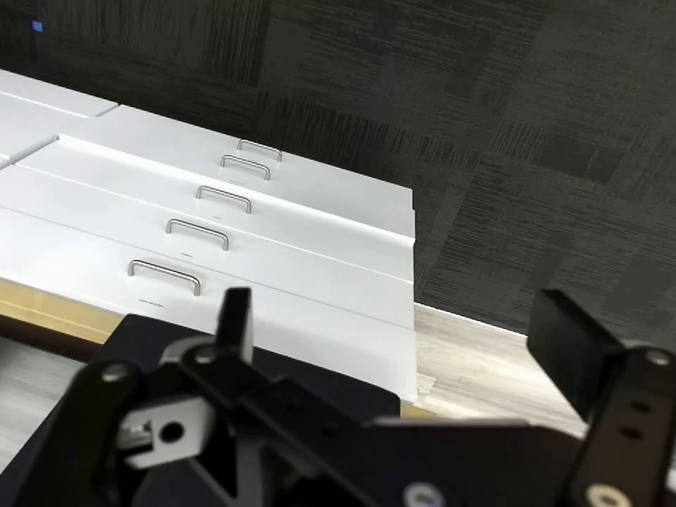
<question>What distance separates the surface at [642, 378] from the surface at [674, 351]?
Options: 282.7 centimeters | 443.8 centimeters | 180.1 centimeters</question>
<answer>180.1 centimeters</answer>
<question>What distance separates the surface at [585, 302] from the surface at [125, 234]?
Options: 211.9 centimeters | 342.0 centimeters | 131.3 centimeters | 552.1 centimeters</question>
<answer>131.3 centimeters</answer>
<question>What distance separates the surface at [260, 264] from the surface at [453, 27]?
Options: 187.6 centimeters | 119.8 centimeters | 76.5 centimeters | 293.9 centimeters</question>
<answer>76.5 centimeters</answer>
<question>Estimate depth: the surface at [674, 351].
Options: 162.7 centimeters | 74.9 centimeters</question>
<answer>162.7 centimeters</answer>
